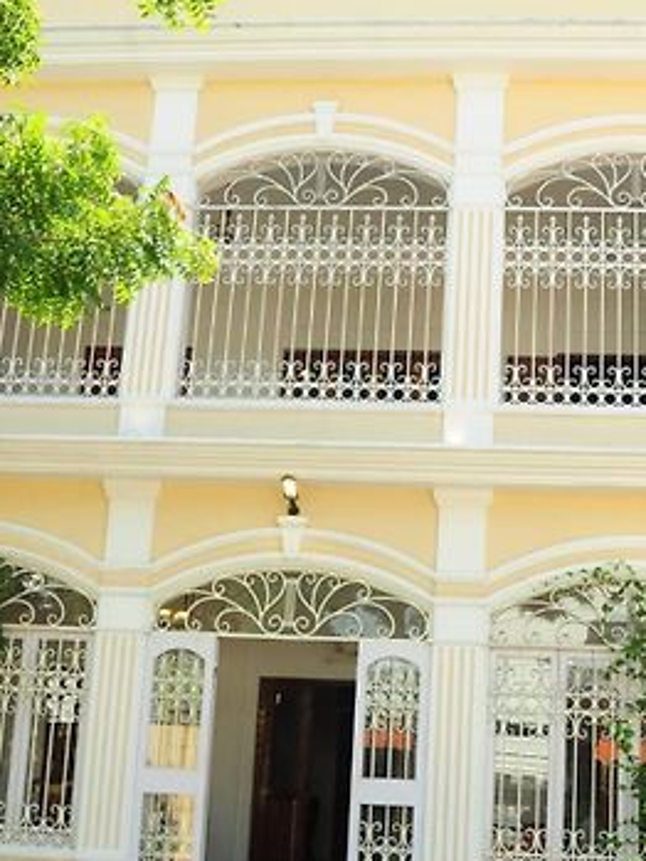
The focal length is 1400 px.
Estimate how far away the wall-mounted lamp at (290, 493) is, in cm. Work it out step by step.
Edge pixels: (288, 474), (293, 518)
Actual size ≈ 31.0 cm
Apparent size = √((293 − 288)² + (518 − 474)²) = 44 px
Depth = focal length × actual size / apparent size = 1400 × 31.0 / 44 = 986.4 cm
